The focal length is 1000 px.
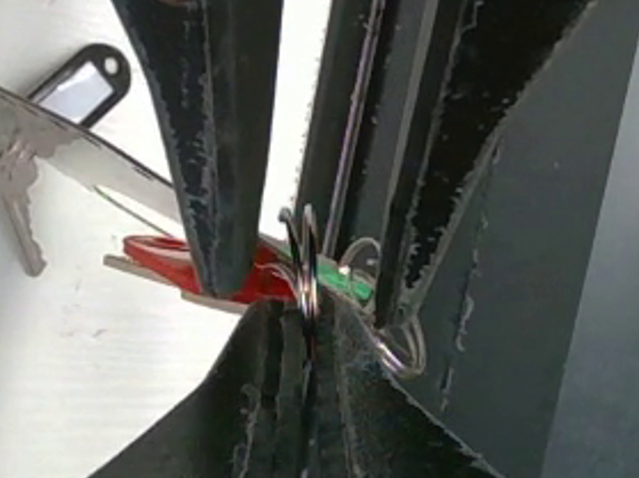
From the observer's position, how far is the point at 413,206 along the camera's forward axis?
110 millimetres

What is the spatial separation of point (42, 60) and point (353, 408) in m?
0.27

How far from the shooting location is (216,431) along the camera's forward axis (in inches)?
3.68

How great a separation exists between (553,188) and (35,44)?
23.7 cm

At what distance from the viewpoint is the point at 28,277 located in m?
0.35

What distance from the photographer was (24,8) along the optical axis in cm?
33.4

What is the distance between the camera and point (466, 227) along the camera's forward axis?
1.424 feet

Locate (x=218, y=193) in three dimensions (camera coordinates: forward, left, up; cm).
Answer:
(11.4, 1.2, 0.5)

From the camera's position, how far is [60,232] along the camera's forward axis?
1.159 feet

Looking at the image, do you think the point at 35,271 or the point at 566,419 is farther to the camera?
the point at 566,419

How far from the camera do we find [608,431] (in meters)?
0.50

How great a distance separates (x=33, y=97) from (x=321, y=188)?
0.393 feet

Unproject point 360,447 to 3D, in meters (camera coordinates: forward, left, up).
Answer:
(0.090, -0.004, -0.019)

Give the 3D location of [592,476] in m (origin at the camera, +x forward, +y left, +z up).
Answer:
(0.497, -0.135, -0.118)

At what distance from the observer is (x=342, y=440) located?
0.09m

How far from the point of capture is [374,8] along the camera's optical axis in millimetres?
399

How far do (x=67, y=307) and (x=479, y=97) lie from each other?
0.29 metres

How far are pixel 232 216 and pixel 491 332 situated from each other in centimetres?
34.7

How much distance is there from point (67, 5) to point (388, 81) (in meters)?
0.13
